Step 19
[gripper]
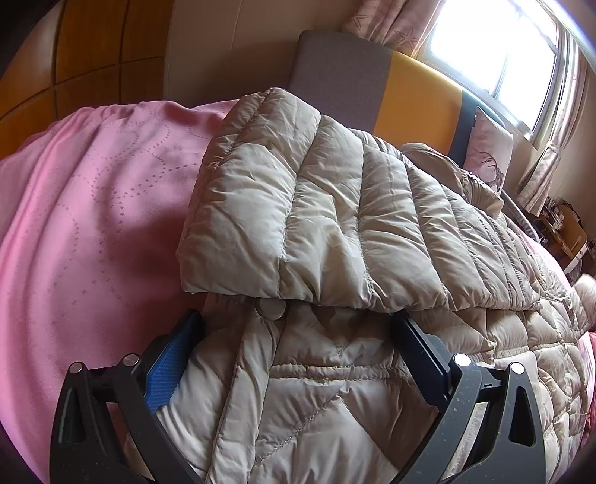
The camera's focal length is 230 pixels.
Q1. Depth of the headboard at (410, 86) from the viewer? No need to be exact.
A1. The headboard at (410, 86) sits about 70 centimeters away.

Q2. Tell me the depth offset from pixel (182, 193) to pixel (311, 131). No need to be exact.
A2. Just about -4 centimeters.

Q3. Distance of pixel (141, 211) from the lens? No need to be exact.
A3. Its depth is about 15 centimeters.

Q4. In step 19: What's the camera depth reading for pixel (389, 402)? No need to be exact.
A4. Roughly 8 centimeters from the viewpoint.

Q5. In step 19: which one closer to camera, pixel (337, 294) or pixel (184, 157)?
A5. Closer: pixel (337, 294)

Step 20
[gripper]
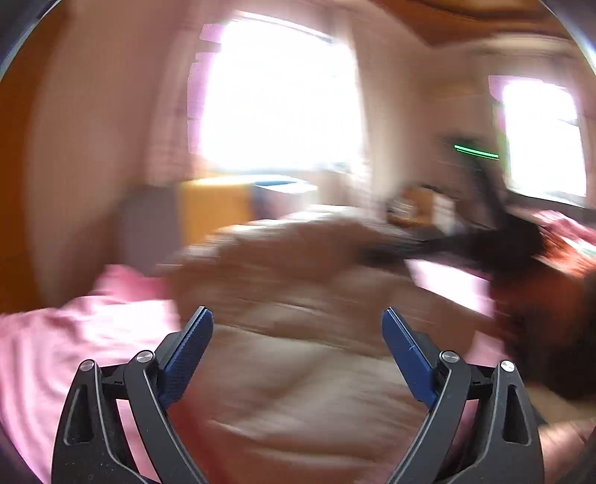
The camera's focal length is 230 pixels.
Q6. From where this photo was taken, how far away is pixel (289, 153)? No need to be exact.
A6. Roughly 169 centimeters from the viewpoint.

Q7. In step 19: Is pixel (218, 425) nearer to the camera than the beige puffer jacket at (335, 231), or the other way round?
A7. Should be pixel (218, 425).

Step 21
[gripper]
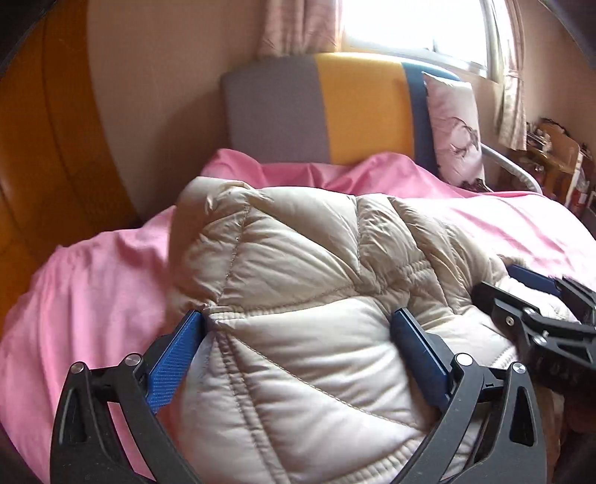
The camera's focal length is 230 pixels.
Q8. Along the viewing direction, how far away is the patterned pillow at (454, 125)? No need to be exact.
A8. Maybe 74 centimeters.

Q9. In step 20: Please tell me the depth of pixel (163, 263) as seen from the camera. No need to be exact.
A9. About 97 centimeters from the camera.

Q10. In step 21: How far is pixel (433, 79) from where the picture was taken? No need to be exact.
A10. The depth is 68 centimeters.

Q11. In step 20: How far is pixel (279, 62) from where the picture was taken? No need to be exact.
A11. The camera is 143 centimeters from pixel (279, 62).

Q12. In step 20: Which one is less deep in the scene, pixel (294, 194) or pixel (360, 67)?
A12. It's pixel (294, 194).

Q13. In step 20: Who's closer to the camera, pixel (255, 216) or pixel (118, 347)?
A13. Pixel (118, 347) is nearer.

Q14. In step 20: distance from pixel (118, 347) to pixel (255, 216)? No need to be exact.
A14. ~101 centimeters

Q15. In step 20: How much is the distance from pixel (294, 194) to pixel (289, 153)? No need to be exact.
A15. Around 62 centimeters, point to point.

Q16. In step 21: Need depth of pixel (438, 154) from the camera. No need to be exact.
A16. Maybe 85 centimeters.

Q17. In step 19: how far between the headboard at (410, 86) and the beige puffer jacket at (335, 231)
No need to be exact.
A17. My estimate is 100 centimeters.

